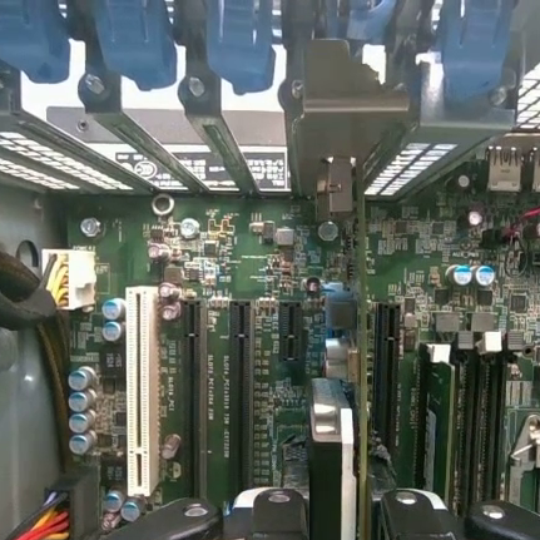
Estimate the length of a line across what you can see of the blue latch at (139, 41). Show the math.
Physical span ≈ 1.2 cm
Opposite edges: (102, 49), (172, 35)
Span in pixels = √((172 − 102)² + (49 − 35)²) = 71 px
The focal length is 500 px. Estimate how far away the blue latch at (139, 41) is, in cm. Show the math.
Distance = focal length × physical span ÷ span in pixels = 500 × 1.2 ÷ 71 = 8.5 cm
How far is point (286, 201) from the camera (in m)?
0.209
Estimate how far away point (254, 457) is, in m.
0.216
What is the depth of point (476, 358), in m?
0.210
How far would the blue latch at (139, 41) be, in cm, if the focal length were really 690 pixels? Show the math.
Distance = focal length × physical span ÷ span in pixels = 690 × 1.2 ÷ 71 = 11.7 cm
